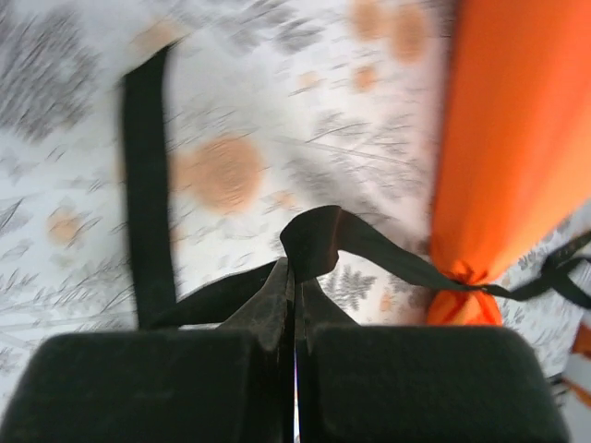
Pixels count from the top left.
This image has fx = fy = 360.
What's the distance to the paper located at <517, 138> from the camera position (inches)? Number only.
9
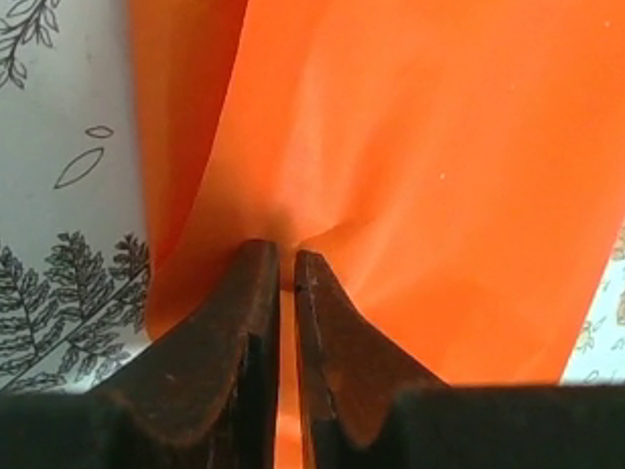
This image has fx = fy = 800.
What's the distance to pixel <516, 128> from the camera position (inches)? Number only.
7
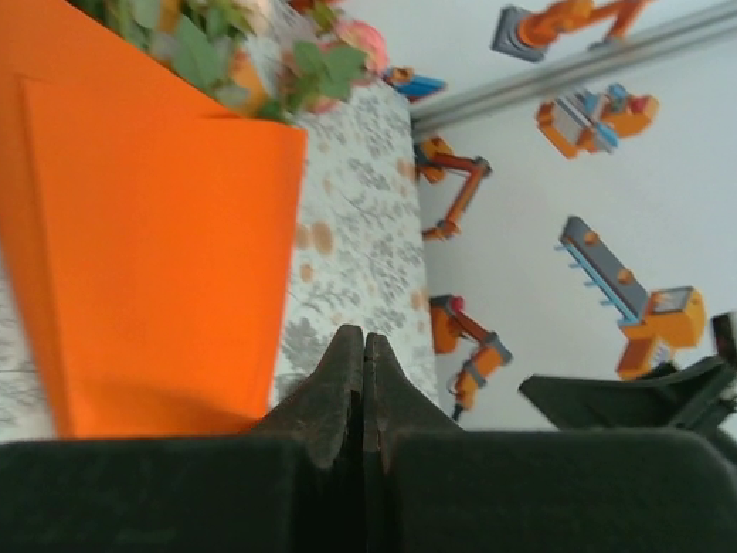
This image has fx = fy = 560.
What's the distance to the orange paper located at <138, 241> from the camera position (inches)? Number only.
14
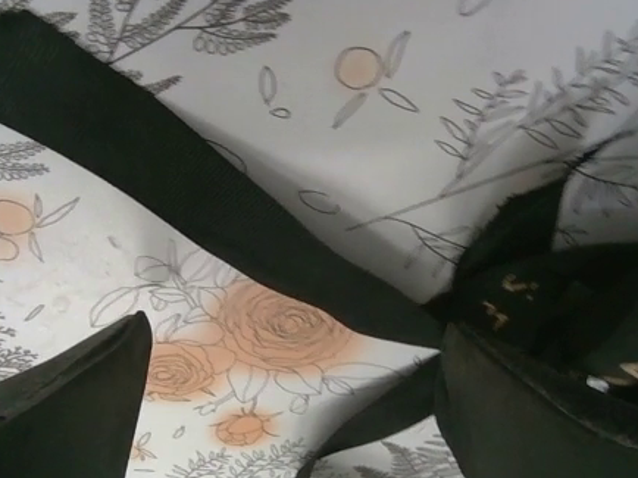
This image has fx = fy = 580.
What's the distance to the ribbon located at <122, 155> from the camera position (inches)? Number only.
5
